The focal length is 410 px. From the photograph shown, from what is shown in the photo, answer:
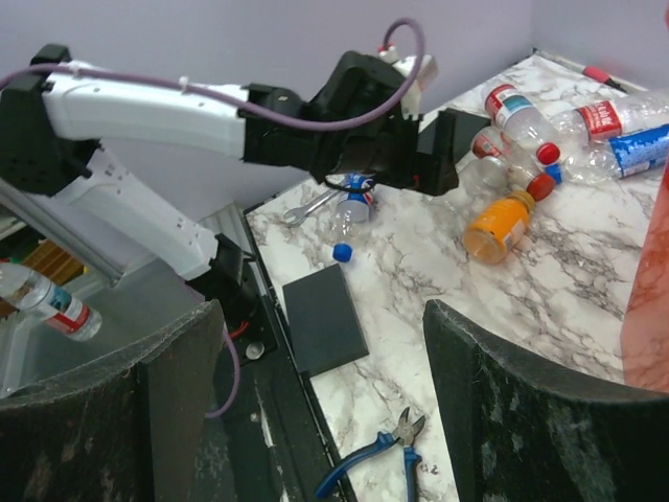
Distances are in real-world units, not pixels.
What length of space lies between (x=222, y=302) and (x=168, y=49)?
16.40 inches

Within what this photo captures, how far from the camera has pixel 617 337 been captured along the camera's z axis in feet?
1.567

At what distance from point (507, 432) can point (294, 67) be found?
0.778 meters

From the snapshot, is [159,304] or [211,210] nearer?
[159,304]

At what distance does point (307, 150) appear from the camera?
42.2cm

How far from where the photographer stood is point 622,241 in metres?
0.547

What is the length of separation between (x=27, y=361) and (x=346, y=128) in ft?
2.637

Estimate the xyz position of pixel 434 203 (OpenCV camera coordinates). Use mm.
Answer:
(165, -86, 701)

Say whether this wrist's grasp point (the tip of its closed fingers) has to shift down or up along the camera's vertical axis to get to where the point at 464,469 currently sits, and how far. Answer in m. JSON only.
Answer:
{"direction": "down", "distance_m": 0.034}

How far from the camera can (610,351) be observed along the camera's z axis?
1.539ft

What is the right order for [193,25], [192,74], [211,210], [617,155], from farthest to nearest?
[211,210], [192,74], [193,25], [617,155]

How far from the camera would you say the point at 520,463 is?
0.070m

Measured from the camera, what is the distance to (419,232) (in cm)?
67.2

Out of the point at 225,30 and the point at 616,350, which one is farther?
the point at 225,30

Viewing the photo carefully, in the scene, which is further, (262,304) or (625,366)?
(262,304)

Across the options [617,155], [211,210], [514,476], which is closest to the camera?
[514,476]

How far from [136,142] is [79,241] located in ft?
0.742

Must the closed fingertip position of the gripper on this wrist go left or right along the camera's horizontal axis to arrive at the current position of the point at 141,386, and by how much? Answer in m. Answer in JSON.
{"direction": "left", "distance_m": 0.036}

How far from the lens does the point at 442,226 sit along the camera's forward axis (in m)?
0.664

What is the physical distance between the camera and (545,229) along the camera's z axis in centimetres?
59.8

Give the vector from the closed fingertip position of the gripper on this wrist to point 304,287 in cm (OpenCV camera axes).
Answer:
(-4.7, 3.3, 50.3)

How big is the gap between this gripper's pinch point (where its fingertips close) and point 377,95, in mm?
303

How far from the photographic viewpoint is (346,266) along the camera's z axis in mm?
679

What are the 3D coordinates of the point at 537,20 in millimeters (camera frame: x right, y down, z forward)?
(426, -497, 862)

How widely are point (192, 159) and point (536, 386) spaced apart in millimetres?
817

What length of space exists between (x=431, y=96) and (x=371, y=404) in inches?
26.54

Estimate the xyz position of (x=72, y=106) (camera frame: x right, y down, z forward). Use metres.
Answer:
(-0.246, -0.137, 0.376)
